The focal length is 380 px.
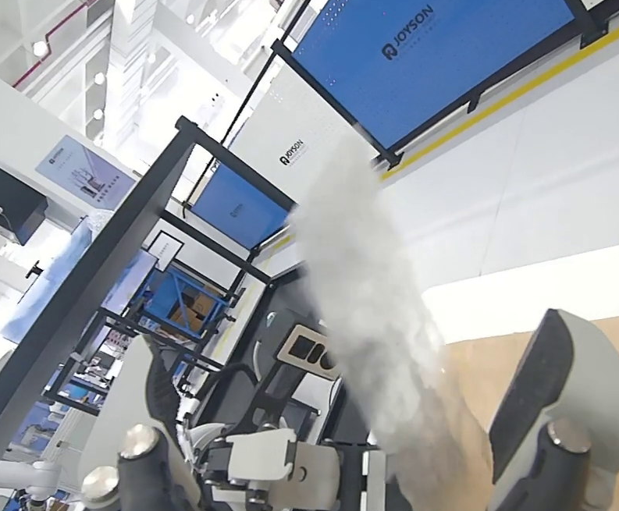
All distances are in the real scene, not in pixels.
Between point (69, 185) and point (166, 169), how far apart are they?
2923mm

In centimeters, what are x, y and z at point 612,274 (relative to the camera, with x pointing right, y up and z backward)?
(32.2, -1.9, -35.8)

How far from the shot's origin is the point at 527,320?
417mm

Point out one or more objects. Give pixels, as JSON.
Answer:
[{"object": "clear tape strip", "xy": [372, 323]}]

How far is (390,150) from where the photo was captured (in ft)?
8.901

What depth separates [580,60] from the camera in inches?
67.38

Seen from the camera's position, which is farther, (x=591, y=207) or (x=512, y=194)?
(x=512, y=194)

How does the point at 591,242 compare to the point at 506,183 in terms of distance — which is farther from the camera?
the point at 506,183

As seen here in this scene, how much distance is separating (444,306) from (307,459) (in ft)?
1.306

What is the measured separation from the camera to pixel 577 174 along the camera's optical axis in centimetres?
129.9

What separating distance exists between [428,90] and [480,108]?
34.5cm

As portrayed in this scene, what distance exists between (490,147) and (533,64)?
0.629 m

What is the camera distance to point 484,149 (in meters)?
1.946

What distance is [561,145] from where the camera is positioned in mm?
1469

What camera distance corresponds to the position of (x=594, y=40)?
1.732 meters

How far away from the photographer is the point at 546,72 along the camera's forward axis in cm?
189.1

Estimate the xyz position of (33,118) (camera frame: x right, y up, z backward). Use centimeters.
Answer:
(-201.0, 99.1, -305.5)
